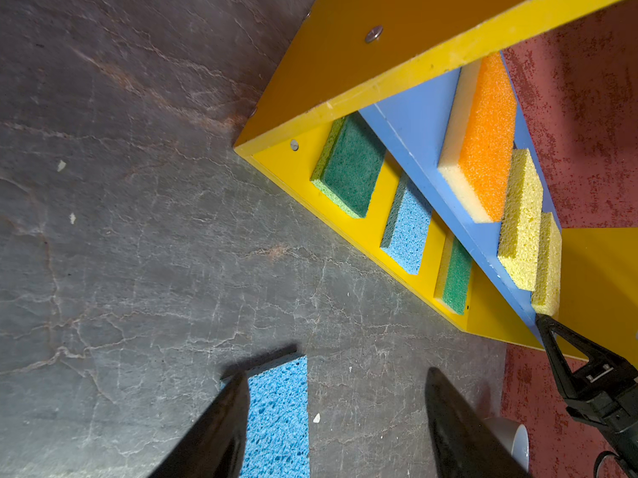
**Question:** Report the horizontal and vertical correction that brings the gripper in line with the blue sponge located at column 277, row 450. Use meters. Roughly is fine. Number only. Use signs: + is right and down.
**Answer:** [-0.05, 0.19]

**Question:** How distant is the yellow sponge located at column 545, row 300 from the gripper fingertips? Use meters. Roughly is fine. Number only.
**Answer:** 0.35

**Question:** What's the spacing between the jaw tips and the green-topped sponge located at column 350, row 163? Use meters. Roughly is fine. Number only.
**Answer:** 0.23

